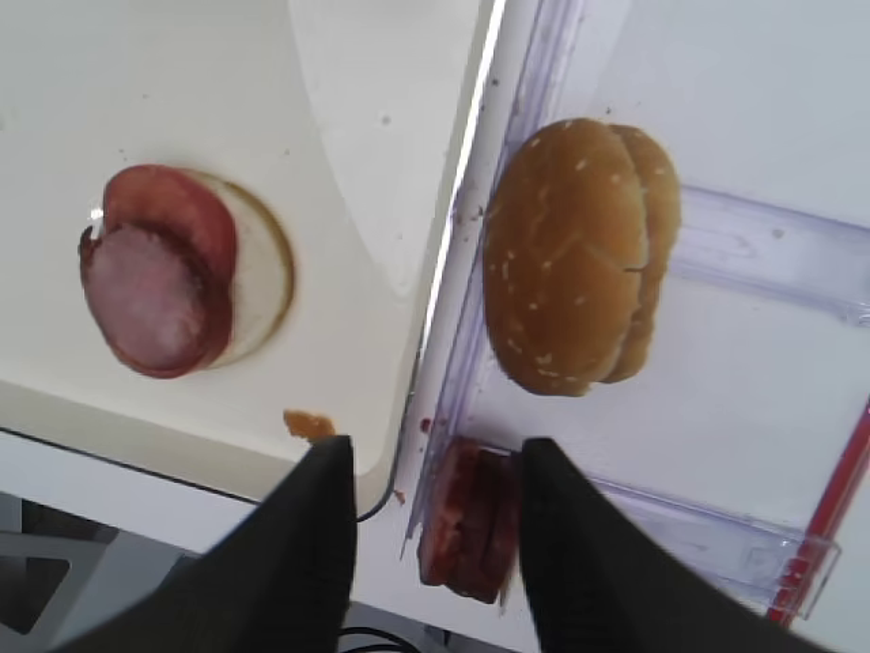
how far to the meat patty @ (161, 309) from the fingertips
19.0 cm

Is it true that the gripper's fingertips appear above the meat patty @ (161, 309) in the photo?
no

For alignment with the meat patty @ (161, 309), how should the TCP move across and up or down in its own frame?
left by 11.1 cm, then down by 2.6 cm

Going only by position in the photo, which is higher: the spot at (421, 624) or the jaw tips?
the jaw tips

